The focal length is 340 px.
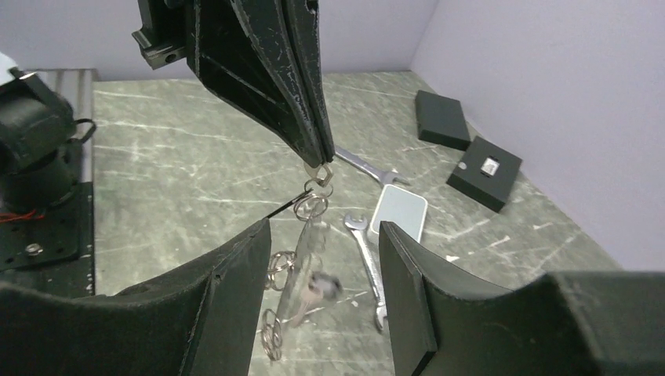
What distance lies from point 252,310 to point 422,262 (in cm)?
6.2

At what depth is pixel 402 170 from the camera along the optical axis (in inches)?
23.30

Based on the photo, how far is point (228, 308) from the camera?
92 mm

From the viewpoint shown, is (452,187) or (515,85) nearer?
(452,187)

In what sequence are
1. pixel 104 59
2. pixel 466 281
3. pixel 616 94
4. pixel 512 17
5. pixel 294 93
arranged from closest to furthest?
pixel 466 281 → pixel 294 93 → pixel 616 94 → pixel 104 59 → pixel 512 17

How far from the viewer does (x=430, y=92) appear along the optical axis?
82.9 cm

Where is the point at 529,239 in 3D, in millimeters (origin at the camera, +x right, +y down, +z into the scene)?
(305, 85, 540)

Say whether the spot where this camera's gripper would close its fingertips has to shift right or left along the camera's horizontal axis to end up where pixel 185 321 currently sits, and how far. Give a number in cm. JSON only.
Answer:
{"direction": "left", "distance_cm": 2.4}

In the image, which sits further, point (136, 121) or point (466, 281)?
point (136, 121)

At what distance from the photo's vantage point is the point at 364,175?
22.08 inches

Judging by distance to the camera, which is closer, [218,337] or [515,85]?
[218,337]

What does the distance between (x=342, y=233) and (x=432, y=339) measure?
401 millimetres

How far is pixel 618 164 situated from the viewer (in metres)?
0.53

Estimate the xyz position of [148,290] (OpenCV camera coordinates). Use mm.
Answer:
(-42, 23, 75)

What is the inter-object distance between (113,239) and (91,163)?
5.35 inches

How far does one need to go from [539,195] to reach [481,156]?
5.11 inches

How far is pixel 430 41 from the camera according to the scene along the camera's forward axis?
83.5cm

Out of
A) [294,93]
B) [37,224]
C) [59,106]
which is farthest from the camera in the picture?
[37,224]

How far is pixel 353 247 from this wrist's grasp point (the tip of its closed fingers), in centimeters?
31.2

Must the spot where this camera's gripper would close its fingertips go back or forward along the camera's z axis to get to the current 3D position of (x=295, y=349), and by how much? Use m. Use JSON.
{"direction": "forward", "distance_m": 0.199}

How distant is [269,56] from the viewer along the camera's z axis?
0.465 ft

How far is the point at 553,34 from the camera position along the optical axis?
0.58m

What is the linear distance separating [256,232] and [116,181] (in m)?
0.41

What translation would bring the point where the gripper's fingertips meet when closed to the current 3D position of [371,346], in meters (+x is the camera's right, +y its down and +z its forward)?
(0.041, 0.155, 0.219)

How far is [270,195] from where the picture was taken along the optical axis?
486mm

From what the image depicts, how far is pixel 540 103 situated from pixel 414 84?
298 millimetres

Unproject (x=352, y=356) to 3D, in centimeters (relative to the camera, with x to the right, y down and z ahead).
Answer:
(1.5, 17.9, 35.7)
